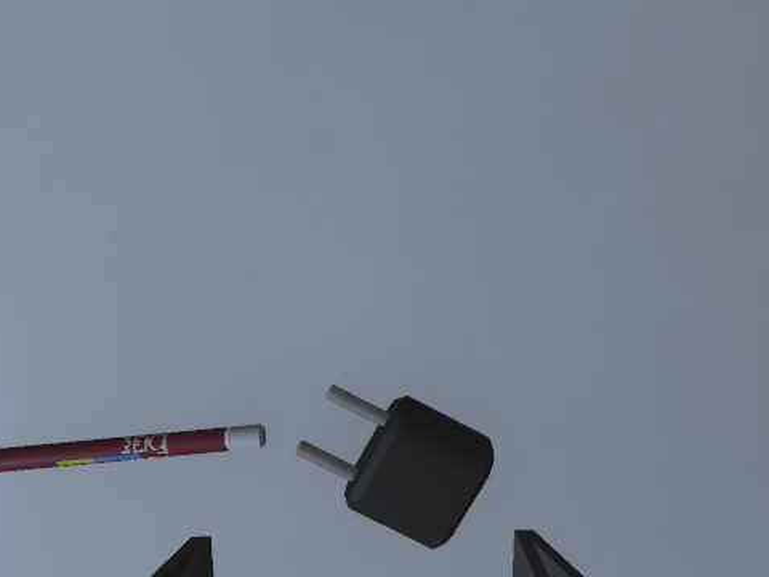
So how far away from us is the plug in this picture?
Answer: 0.183m
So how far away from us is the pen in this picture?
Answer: 0.196m
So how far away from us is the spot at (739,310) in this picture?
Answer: 0.195m
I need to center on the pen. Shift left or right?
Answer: left
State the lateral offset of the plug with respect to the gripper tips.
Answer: right: 0.013m
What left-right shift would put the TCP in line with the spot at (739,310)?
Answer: right: 0.109m
